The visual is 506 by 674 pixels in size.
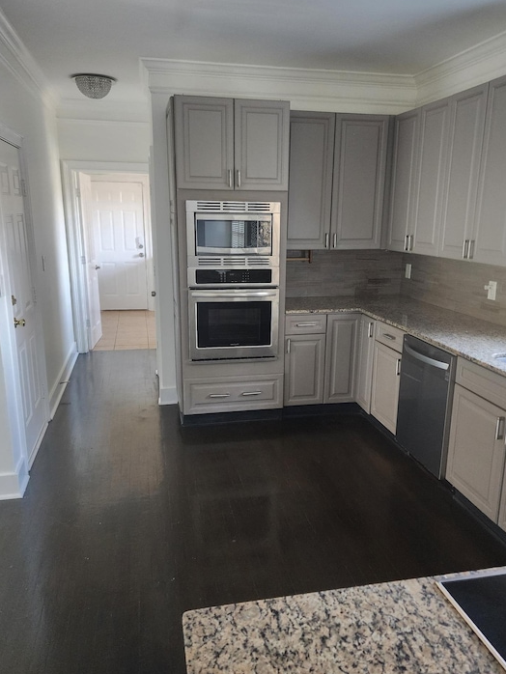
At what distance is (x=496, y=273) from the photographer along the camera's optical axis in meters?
3.47

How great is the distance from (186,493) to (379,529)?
3.72ft

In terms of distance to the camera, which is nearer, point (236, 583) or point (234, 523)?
point (236, 583)

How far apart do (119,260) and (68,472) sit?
598cm

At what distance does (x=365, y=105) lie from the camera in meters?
4.44

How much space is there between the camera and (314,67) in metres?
4.11

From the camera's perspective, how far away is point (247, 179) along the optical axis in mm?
3772

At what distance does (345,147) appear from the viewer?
4.10 meters

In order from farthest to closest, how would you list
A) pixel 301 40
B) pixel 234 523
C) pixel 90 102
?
1. pixel 90 102
2. pixel 301 40
3. pixel 234 523

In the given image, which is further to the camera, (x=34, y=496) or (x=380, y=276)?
(x=380, y=276)

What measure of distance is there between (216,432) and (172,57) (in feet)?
9.18

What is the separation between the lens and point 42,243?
14.6 feet

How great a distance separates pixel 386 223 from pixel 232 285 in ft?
4.65

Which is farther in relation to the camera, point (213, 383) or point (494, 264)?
point (213, 383)

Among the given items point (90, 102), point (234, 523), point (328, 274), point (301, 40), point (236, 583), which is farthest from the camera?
point (90, 102)

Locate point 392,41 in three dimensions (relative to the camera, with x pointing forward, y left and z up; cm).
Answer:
(346, -91, 193)

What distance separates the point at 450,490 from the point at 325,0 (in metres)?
2.85

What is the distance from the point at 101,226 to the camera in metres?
8.61

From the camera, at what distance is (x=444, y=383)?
9.77 feet

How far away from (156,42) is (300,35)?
957 millimetres

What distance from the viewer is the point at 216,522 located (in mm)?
2826

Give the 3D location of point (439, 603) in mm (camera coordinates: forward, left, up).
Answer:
(970, -351, -501)

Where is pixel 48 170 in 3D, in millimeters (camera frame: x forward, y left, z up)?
(4921, 1885, 1536)
